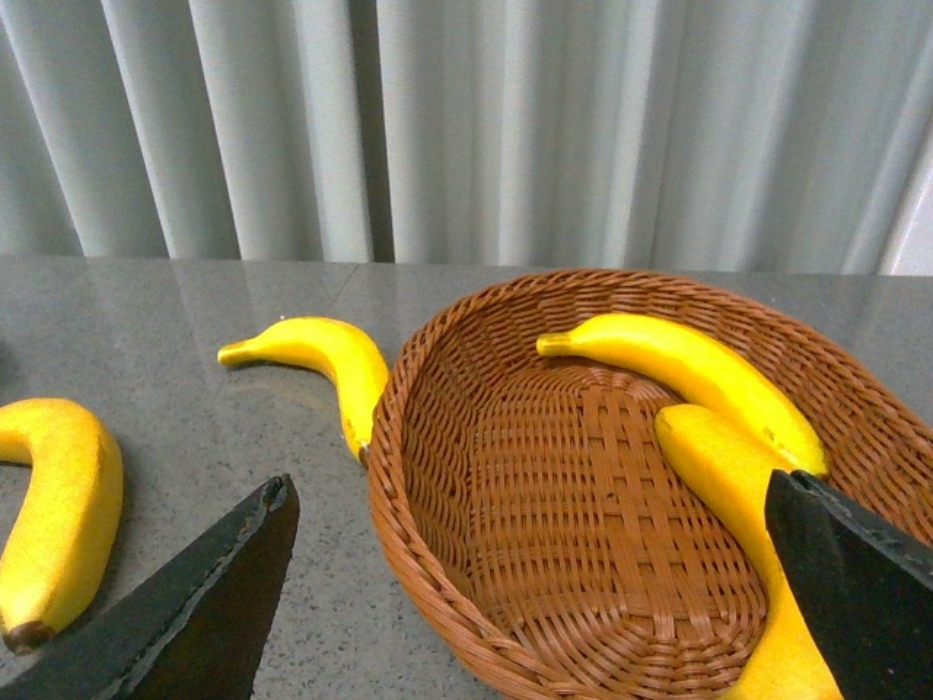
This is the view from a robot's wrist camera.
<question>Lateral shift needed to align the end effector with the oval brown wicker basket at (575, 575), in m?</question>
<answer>right 0.041 m</answer>
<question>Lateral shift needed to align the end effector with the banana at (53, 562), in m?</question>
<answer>left 0.186 m</answer>
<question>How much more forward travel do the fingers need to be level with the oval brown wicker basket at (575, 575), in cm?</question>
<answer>10.2 cm</answer>
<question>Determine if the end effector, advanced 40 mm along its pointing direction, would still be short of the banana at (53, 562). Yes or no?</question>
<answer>yes</answer>
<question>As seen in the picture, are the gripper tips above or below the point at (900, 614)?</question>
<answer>above</answer>
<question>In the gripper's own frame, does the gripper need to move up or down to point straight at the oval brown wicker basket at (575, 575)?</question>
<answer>down</answer>
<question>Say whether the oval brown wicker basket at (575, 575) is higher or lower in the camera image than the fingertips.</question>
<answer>lower</answer>
